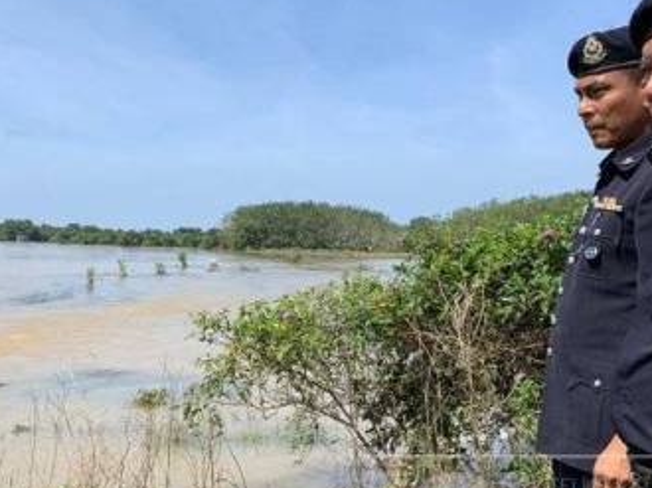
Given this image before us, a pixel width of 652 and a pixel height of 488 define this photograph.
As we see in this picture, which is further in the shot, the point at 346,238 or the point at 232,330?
the point at 346,238

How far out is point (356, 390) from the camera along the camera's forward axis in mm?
4518

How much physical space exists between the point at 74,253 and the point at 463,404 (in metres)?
50.3

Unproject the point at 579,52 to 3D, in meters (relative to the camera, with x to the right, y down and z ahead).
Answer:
(0.70, -0.53, 2.45)

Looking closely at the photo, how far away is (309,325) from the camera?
4.42 meters

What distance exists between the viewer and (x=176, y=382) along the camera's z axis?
30.2 feet

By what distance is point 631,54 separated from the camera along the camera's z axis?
2.34m

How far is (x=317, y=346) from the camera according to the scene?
436cm

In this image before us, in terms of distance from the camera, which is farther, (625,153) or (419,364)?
(419,364)

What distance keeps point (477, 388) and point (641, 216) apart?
243 centimetres

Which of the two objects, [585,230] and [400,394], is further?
[400,394]

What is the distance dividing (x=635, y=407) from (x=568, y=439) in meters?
0.61

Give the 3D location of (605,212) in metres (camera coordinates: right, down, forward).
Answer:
(0.71, -0.08, 2.25)

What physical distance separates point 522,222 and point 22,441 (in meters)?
4.19

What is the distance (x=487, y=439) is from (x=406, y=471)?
421 millimetres

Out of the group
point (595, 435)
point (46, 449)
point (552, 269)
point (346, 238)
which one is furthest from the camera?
point (346, 238)

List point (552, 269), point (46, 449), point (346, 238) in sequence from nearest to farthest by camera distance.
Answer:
point (552, 269) → point (46, 449) → point (346, 238)

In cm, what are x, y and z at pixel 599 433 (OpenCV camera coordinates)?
(65, 46, 211)

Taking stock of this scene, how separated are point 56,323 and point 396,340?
11659 millimetres

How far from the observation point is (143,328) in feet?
47.2

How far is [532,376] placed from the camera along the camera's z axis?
4.35 m

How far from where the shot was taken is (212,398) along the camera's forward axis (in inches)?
190

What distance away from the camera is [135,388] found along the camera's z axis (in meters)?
9.03
